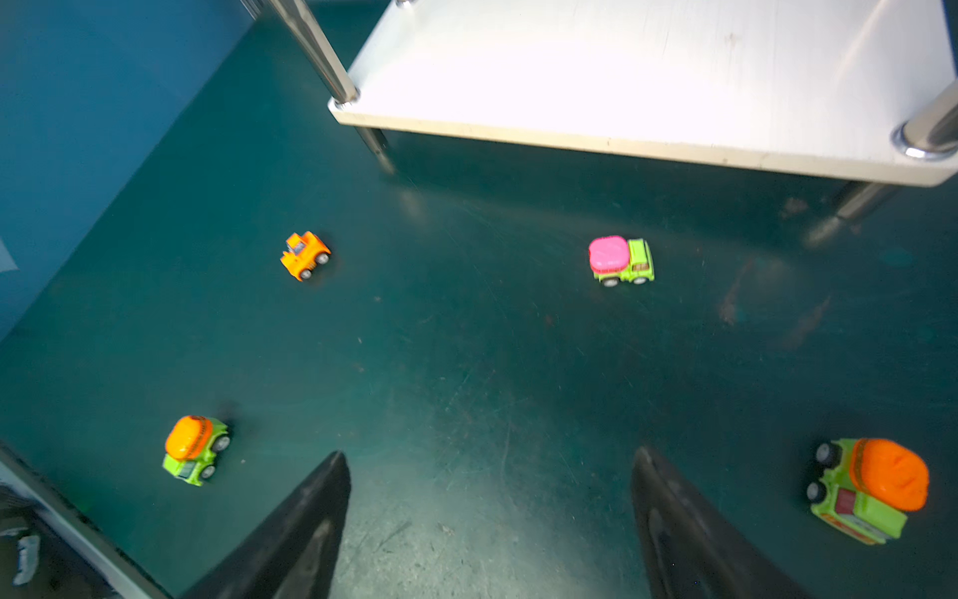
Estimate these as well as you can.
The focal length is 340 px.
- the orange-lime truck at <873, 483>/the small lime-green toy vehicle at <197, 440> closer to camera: the orange-lime truck
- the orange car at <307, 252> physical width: 4 centimetres
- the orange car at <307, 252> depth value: 35 centimetres
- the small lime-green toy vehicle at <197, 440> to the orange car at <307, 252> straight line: 17 centimetres
